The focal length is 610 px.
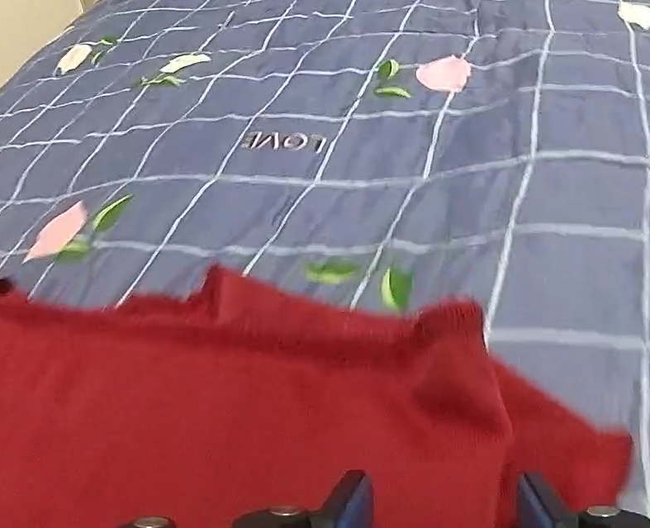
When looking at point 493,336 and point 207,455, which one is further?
point 493,336

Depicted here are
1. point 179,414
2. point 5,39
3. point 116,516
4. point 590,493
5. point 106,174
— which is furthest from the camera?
point 5,39

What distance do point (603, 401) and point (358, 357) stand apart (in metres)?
0.100

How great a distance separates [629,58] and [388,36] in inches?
8.19

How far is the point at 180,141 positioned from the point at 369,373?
0.912ft

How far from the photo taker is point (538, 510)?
0.102 metres

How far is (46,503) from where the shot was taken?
22.8 centimetres

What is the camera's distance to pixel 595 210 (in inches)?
11.60

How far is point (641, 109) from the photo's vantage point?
1.146 feet

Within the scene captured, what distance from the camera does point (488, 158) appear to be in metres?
0.354

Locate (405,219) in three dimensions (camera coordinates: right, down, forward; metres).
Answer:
(0.043, -0.025, 0.338)

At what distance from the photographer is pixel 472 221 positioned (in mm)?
317

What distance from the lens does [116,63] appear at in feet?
2.016

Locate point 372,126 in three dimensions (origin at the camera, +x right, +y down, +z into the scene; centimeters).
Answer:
(3.1, -9.4, 41.8)

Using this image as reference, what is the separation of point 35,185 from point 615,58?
46.1cm

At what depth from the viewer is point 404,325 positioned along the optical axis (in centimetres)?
24.9

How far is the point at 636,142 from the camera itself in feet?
1.073

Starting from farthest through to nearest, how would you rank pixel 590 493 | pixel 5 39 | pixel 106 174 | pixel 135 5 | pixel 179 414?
pixel 5 39
pixel 135 5
pixel 106 174
pixel 179 414
pixel 590 493

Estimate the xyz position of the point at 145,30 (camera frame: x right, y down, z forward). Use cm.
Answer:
(-21.7, -27.3, 66.8)

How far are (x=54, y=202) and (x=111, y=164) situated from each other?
5.1 cm

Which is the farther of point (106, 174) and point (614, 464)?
point (106, 174)

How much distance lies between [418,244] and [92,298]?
0.188 m

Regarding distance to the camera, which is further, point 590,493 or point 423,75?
point 423,75
